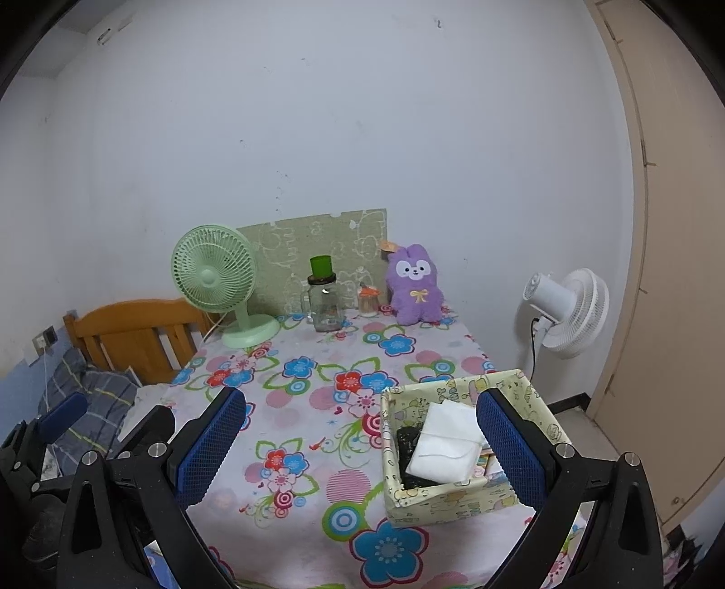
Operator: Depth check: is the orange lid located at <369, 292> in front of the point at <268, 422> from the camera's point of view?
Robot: no
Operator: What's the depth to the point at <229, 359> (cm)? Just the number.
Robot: 62.6
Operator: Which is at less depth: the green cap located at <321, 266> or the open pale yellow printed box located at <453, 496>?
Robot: open pale yellow printed box
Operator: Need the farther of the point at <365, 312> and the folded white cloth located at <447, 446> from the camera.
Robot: point at <365, 312>
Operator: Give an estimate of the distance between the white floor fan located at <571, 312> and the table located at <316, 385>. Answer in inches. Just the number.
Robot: 28.3
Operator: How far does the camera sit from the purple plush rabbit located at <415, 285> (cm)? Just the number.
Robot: 69.2
